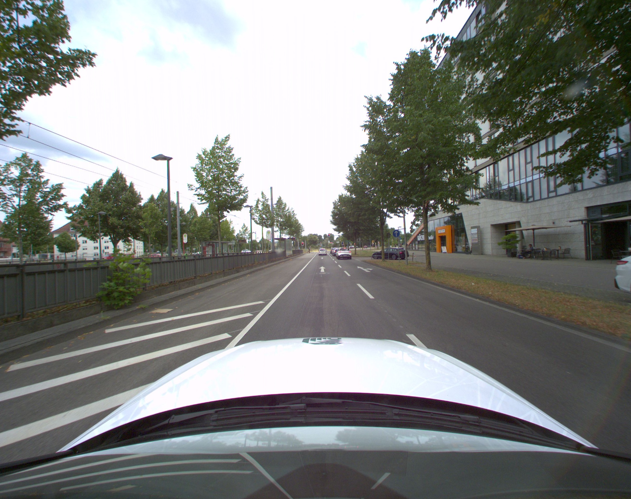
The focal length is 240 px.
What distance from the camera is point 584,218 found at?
17.0 meters

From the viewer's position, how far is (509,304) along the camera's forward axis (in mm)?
5894

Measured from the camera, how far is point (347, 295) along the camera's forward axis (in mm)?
7657

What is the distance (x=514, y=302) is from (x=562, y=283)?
635 centimetres

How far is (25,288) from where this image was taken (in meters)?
4.30

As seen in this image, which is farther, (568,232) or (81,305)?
(568,232)

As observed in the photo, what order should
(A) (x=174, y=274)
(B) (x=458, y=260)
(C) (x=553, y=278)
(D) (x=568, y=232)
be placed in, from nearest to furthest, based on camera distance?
(A) (x=174, y=274), (C) (x=553, y=278), (D) (x=568, y=232), (B) (x=458, y=260)

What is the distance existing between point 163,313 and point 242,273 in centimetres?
837

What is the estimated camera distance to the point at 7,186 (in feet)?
45.3

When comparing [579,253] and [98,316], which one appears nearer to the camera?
[98,316]

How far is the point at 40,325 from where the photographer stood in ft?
14.5

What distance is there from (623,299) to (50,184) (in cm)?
2574

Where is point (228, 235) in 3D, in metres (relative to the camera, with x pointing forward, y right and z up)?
(43.31, -15.77, 2.46)

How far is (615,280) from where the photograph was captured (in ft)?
20.6

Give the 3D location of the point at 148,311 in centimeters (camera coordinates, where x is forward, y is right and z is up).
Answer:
(632, -434, -158)

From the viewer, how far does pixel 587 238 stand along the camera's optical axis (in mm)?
15906

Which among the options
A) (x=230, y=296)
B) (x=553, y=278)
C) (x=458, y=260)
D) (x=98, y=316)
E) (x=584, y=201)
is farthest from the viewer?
(x=458, y=260)

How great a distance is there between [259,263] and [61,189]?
1280 centimetres

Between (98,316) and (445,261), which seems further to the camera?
(445,261)

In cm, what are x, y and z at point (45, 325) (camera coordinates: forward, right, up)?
(449, -496, -137)

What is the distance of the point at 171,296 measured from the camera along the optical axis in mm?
7411

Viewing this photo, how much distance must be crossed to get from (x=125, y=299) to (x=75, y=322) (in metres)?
1.18

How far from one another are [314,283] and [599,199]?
67.8ft
